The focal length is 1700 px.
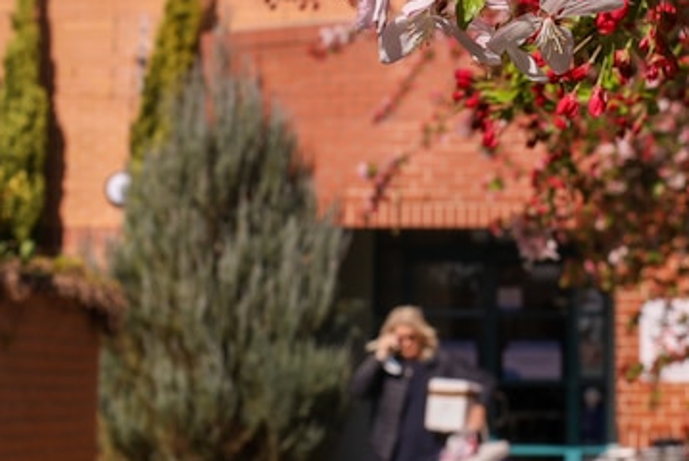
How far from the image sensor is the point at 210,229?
1437 centimetres

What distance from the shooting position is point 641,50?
2285 mm

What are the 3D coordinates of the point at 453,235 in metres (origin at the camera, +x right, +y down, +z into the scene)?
(1.10, 0.05, 17.13)

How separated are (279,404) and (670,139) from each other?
24.5 feet

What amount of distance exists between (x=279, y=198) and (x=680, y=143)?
7871 millimetres

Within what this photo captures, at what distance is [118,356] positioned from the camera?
14347 mm

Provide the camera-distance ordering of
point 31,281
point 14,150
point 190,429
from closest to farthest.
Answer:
1. point 31,281
2. point 190,429
3. point 14,150

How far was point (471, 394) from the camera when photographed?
1109cm

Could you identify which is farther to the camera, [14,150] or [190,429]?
[14,150]

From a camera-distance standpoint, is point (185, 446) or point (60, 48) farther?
point (60, 48)

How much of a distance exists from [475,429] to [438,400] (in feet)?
1.01

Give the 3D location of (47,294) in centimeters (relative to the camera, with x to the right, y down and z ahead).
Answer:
(-166, 36, 971)

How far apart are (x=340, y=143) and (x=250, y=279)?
1.88m

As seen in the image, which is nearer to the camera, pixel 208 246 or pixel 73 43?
pixel 208 246

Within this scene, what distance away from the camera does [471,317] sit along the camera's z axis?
55.9 feet

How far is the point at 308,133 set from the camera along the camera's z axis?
15459 millimetres

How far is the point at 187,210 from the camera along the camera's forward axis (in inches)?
564

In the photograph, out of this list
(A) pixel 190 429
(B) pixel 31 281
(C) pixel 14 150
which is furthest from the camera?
(C) pixel 14 150

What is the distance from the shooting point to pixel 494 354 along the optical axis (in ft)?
55.5

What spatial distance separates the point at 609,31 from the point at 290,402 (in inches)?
461

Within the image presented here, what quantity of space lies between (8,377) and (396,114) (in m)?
6.61

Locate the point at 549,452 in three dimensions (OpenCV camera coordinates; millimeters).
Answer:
(1998, 2156, 16539)

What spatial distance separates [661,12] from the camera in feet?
7.29
